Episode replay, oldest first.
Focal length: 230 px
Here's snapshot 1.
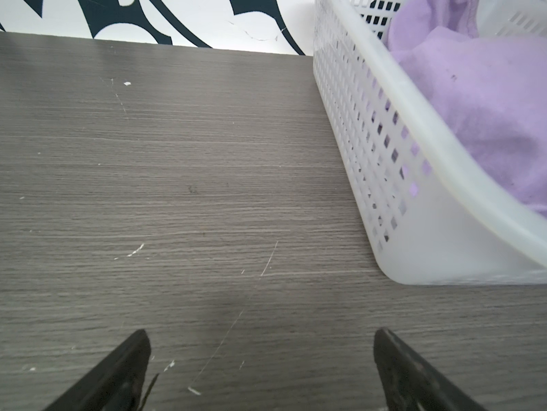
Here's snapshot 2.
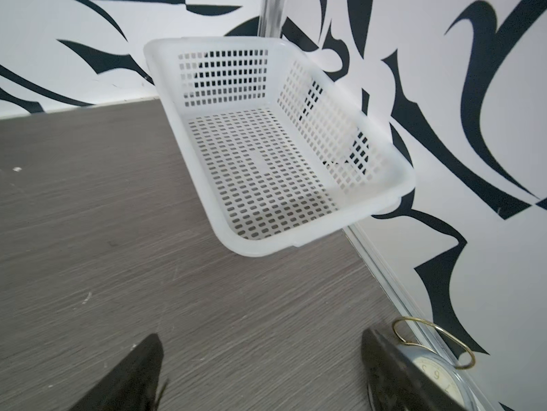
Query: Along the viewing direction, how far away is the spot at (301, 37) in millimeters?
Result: Measured from the camera, the spot at (301, 37) is 416 mm away.
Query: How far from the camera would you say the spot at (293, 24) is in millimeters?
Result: Seen from the camera, the spot at (293, 24) lies at a depth of 424 mm.
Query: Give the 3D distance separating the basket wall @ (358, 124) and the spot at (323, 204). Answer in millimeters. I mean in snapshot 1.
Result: A straight line from the basket wall @ (358, 124) to the spot at (323, 204) would be 64 mm long.
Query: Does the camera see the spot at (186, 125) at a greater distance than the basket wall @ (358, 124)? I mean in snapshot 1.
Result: yes
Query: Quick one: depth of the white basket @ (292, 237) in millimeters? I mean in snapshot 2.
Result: The white basket @ (292, 237) lies at roughly 207 mm from the camera.
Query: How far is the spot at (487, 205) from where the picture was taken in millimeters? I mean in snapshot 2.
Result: The distance between the lens and the spot at (487, 205) is 249 mm.
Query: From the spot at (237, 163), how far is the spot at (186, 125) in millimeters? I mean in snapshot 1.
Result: Between the spot at (237, 163) and the spot at (186, 125), the distance is 73 mm.
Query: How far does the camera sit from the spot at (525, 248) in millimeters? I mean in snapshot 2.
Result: The spot at (525, 248) sits 232 mm from the camera.
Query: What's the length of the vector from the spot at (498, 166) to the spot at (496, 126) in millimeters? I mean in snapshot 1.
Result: Taking depth into account, the spot at (498, 166) and the spot at (496, 126) are 23 mm apart.
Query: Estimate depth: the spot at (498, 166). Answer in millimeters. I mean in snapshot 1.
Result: Measured from the camera, the spot at (498, 166) is 149 mm away.
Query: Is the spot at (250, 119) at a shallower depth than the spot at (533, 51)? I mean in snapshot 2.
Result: no
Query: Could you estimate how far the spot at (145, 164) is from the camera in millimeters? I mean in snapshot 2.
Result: The camera sees the spot at (145, 164) at a depth of 343 mm.
